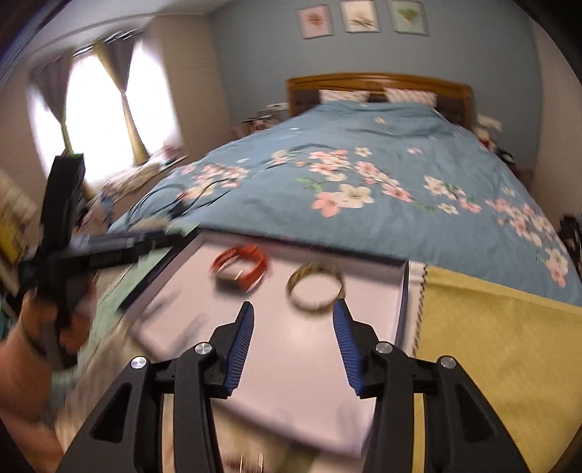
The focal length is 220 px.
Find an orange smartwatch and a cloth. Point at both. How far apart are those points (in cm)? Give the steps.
Orange smartwatch: at (239, 281), depth ~ 24.1 cm
Cloth: at (386, 179), depth ~ 61.2 cm
Offset across the image ~ 42.7 cm
Depth offset = 61.2 - 24.1 = 37.1 cm
Distance = sqrt(offset across the image**2 + depth offset**2) = sqrt(42.7**2 + 37.1**2) = 56.6 cm
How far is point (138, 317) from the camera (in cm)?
23.9
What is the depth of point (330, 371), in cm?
17.0
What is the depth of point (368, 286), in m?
0.231
